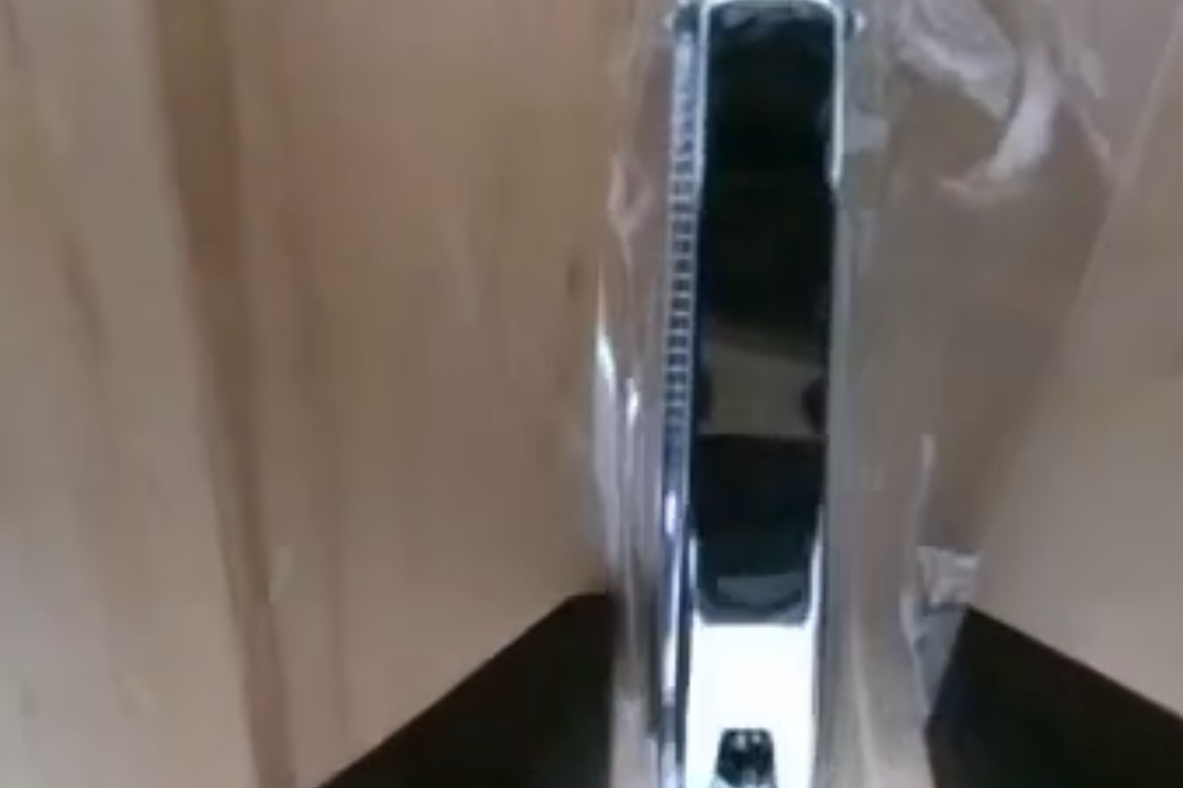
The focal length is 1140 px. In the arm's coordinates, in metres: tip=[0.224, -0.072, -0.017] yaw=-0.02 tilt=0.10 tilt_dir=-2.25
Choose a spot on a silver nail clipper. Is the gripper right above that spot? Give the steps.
Silver nail clipper: at (743, 450)
Spot straight below the gripper: (775, 658)
Error right in the image ≈ -0.004 m
Error up in the image ≈ 0.026 m
Image right, in the arm's axes = (cos(yaw), sin(yaw)) = (cos(-0.02), sin(-0.02)) = (1.000, -0.020)
Image up, in the arm's axes = (-sin(yaw), cos(yaw)) = (0.020, 1.000)
Move = error right × image right + error up × image up = -0.004 × (1.000, -0.020) + 0.026 × (0.020, 1.000) = (-0.003, 0.026) m
New position = tip + move = (0.224, -0.072) + (-0.003, 0.026) = (0.221, -0.046) m
Length of the move = √((-0.003)² + 0.026²) = 0.026 m
Lined up (within 0.02 m)? 0.026 ≥ 0.02, so no
